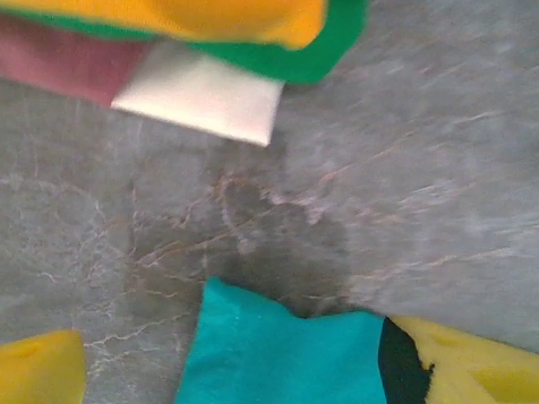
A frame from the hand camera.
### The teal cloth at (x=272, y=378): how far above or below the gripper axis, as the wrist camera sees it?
5.3cm down

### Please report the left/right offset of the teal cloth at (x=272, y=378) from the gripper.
1.4cm to the right

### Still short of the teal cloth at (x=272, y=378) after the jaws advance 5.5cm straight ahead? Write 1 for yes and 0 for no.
0

